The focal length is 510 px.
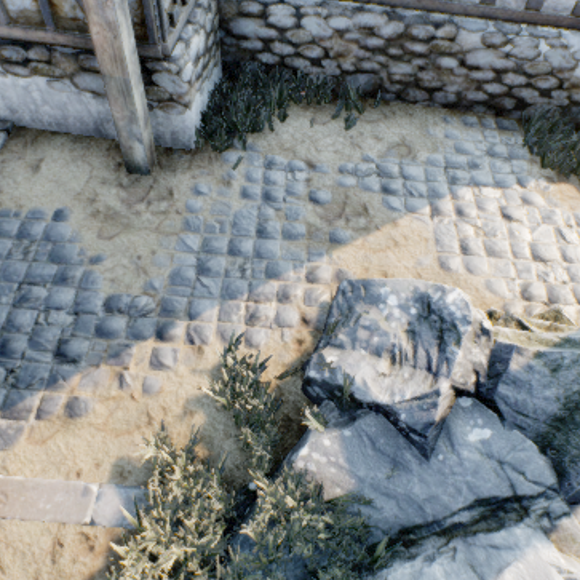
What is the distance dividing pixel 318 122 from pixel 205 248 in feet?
7.54

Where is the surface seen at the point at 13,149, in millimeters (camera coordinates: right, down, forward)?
(-2971, -1497, 5508)

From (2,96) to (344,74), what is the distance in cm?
380

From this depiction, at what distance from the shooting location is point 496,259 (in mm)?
5013

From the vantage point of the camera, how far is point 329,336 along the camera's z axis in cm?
421

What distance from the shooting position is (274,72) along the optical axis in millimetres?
6304

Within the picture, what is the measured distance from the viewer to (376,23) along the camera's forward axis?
18.8 ft

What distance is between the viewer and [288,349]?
14.0ft

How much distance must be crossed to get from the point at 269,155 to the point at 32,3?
256 centimetres

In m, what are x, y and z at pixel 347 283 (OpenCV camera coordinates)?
(0.50, -0.05, 4.52)

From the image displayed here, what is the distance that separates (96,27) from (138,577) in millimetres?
4085

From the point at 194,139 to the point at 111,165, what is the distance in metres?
0.93

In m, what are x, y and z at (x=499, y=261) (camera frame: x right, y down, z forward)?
(2.02, -0.27, 5.01)

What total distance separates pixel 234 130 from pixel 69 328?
2970 millimetres

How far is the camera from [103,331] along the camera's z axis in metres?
4.26

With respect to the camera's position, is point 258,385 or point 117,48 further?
point 117,48

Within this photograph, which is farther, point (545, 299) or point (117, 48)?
point (545, 299)

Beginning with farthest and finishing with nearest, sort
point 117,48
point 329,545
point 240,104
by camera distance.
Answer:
point 240,104 > point 117,48 > point 329,545

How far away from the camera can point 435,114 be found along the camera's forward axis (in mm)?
6331

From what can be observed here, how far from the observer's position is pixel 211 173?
5.48 metres

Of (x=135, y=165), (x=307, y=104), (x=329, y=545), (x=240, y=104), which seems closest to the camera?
(x=329, y=545)

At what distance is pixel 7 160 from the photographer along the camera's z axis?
5399mm

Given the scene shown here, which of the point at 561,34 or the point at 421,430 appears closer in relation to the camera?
the point at 421,430
